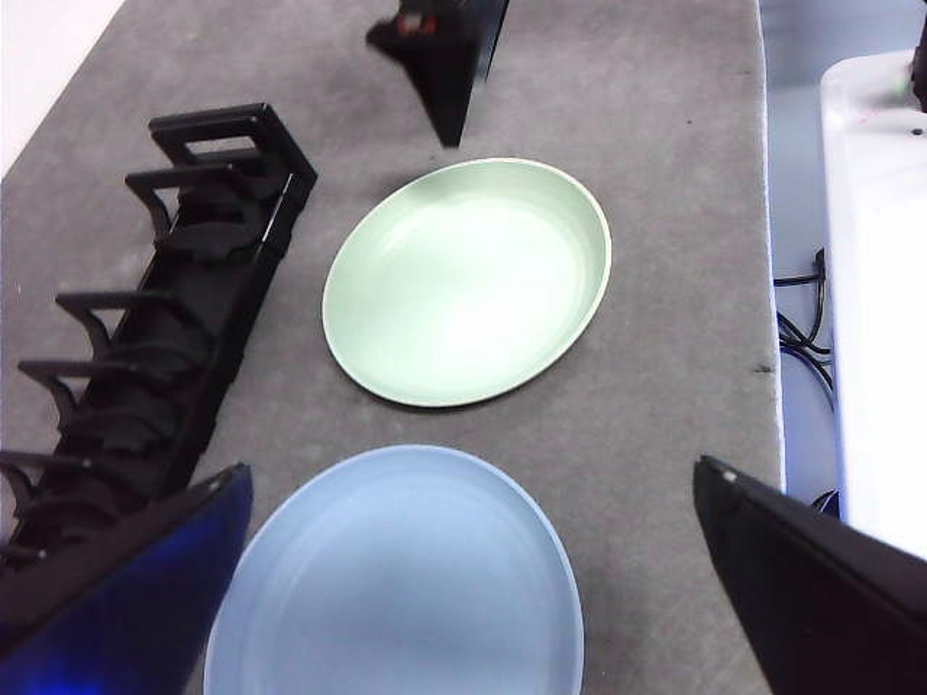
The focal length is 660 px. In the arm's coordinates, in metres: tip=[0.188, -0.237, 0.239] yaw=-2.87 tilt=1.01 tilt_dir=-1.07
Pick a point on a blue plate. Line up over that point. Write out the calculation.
Blue plate: at (394, 578)
Going straight down, the gripper lands at: (641, 666)
Offset right in the image ≈ -0.125 m
Offset up in the image ≈ 0.048 m
Image right, in the arm's axes = (cos(yaw), sin(yaw)) = (cos(-2.87), sin(-2.87)) = (-0.963, -0.268)
Image up, in the arm's axes = (-sin(yaw), cos(yaw)) = (0.268, -0.963)
Move = offset right · image right + offset up · image up = -0.125 · (-0.963, -0.268) + 0.048 · (0.268, -0.963) = (0.133, -0.013) m
Target = tip + move = (0.188, -0.237) + (0.133, -0.013) = (0.321, -0.250) m
Distance to move = √(0.133² + (-0.013)²) = 0.134 m
Lined up before the move (within 0.02 m)? 0.134 ≥ 0.02, so no
